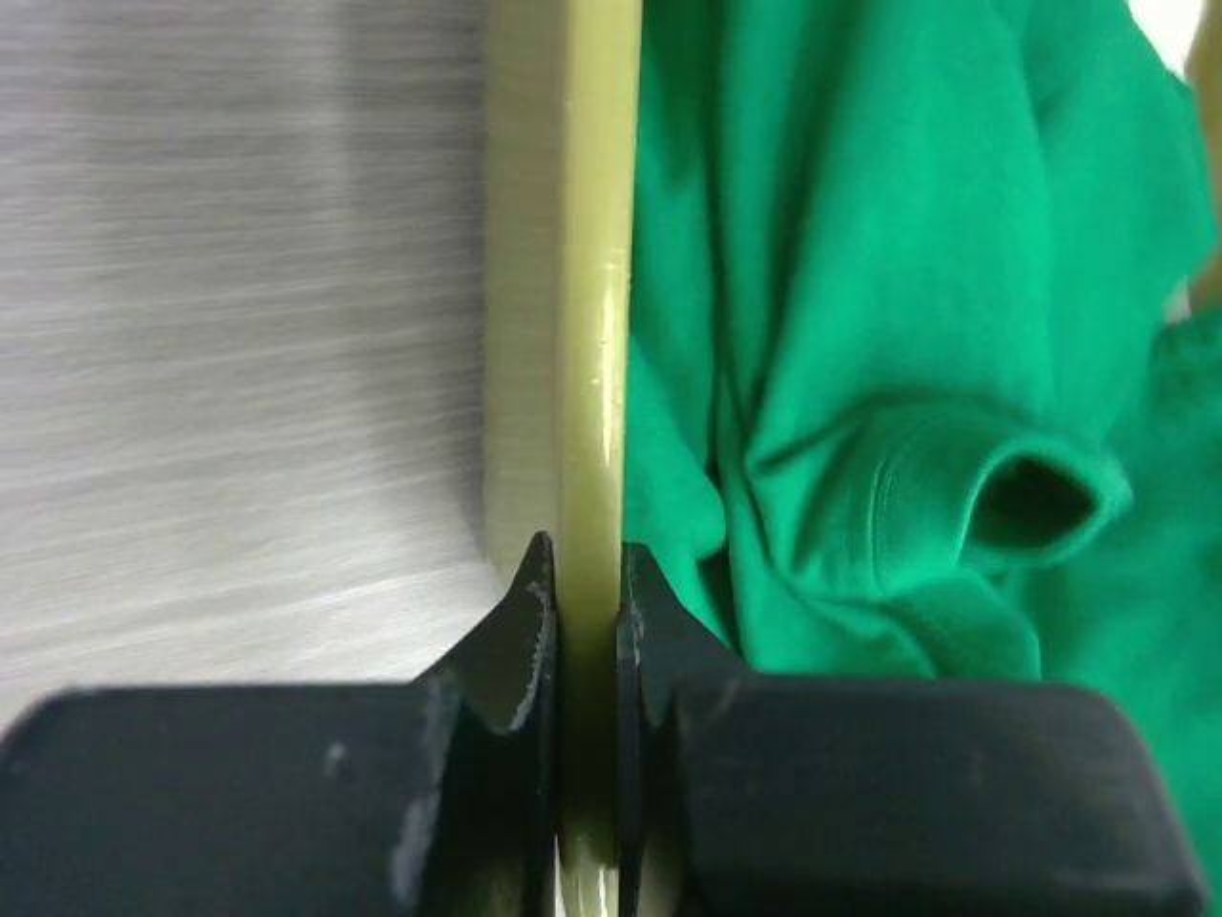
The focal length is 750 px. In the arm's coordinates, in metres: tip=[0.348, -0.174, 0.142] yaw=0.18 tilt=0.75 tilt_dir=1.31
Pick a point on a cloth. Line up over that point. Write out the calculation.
Cloth: at (923, 218)
Where the gripper would land: (463, 444)
Gap right in the image ≈ 0.131 m
Gap up in the image ≈ 0.075 m
Image right, in the arm's axes = (cos(yaw), sin(yaw)) = (cos(0.18), sin(0.18)) = (0.984, 0.179)
Image up, in the arm's axes = (-sin(yaw), cos(yaw)) = (-0.179, 0.984)
Move = gap right × image right + gap up × image up = 0.131 × (0.984, 0.179) + 0.075 × (-0.179, 0.984) = (0.115, 0.097) m
New position = tip + move = (0.348, -0.174) + (0.115, 0.097) = (0.463, -0.077) m
Length of the move = √(0.115² + 0.097²) = 0.150 m
Already lined up (within 0.02 m)? 0.150 ≥ 0.02, so no
